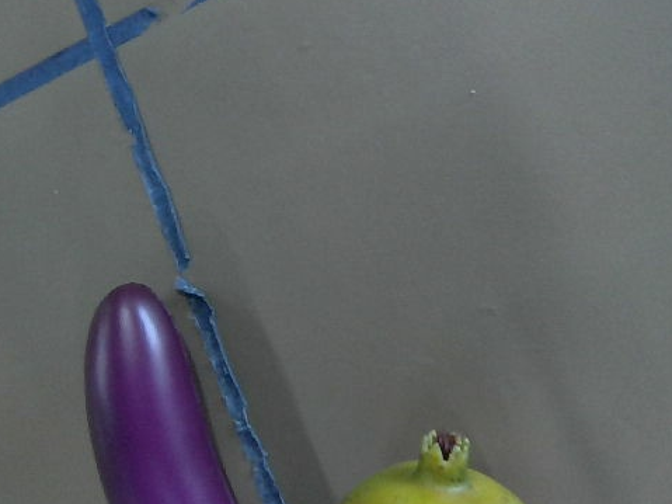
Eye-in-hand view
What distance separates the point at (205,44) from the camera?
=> Approximately 27.3 centimetres.
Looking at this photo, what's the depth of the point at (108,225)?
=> Approximately 28.1 centimetres.
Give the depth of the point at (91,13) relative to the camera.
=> Approximately 28.3 centimetres.
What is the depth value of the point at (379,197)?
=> Approximately 25.9 centimetres.
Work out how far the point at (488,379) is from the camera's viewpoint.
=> Approximately 25.0 centimetres.
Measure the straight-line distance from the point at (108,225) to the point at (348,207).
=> Approximately 10.6 centimetres.
